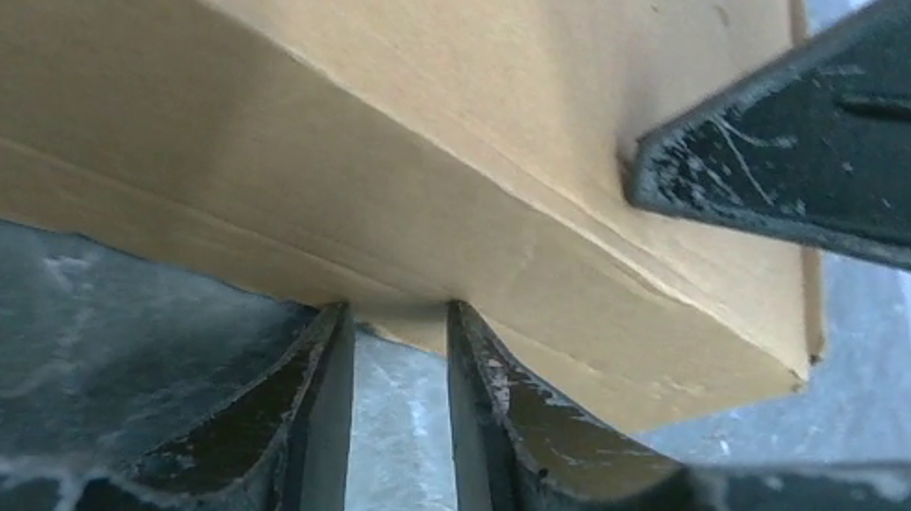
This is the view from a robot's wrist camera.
Operator: please estimate depth for the cardboard at (313, 47)
(in millimetres) Leave out the unit.
Robot: 84
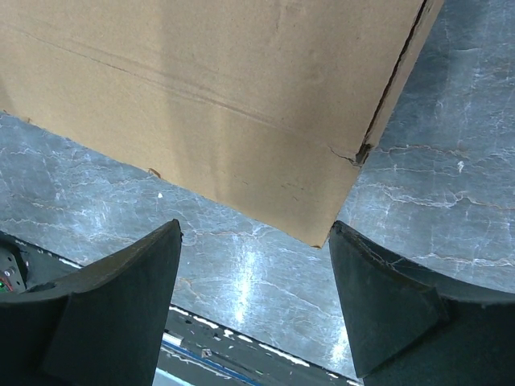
Operator: please estimate depth for the cardboard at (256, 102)
(in millimetres) Leave out the unit.
Robot: 128
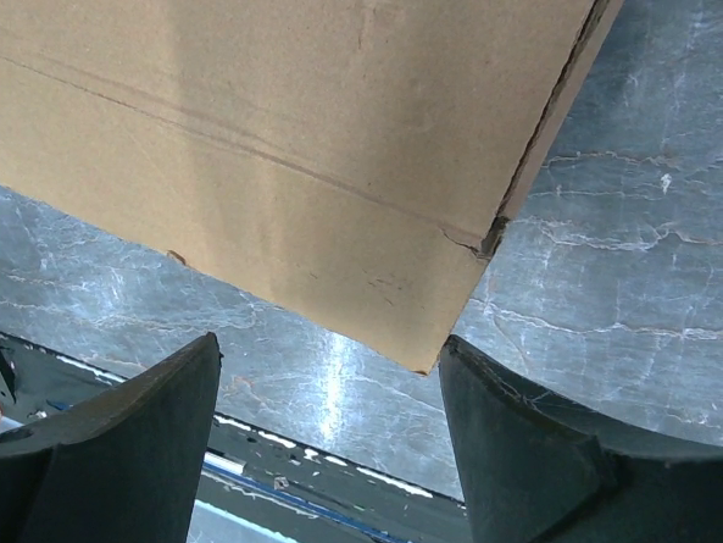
Operator: please estimate depth for the cardboard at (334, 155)
(in millimetres) Leave out the unit.
Robot: 119
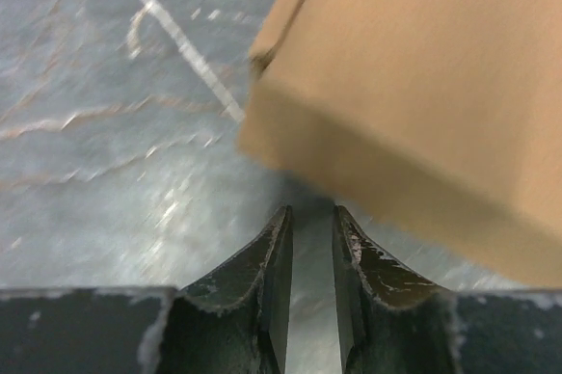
Operator: please estimate depth for the cardboard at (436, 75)
(in millimetres) Leave out the unit.
Robot: 101
